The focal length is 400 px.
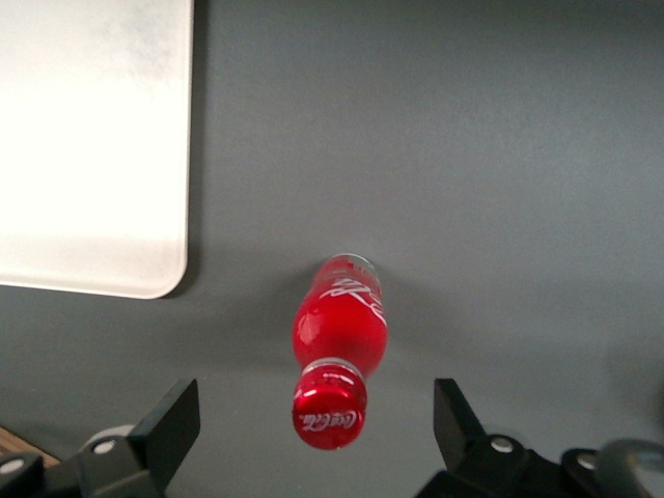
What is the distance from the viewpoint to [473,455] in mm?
92

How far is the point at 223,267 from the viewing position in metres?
0.33

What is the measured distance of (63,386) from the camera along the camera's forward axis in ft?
1.15

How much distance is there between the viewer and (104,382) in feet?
1.14

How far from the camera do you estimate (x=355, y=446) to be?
13.72 inches

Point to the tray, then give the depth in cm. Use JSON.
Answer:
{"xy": [93, 136], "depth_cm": 31.2}

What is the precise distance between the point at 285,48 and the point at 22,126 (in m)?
0.22

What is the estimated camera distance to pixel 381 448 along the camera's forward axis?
1.141 feet

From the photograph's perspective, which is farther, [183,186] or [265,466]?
[265,466]

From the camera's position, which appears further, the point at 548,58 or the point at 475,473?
the point at 548,58

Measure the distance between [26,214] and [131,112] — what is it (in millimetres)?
123

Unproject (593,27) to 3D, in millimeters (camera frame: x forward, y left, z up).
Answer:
(286, -186, 161)

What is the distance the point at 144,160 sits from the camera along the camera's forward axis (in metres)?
0.31

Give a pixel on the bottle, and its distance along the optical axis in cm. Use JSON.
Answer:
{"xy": [330, 407], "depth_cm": 14.2}

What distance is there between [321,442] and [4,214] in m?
0.34

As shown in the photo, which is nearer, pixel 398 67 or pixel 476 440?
pixel 476 440

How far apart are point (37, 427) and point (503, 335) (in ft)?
1.37

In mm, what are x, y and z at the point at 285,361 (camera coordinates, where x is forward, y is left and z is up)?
(337, 43, -95)

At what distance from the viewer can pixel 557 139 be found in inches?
11.80
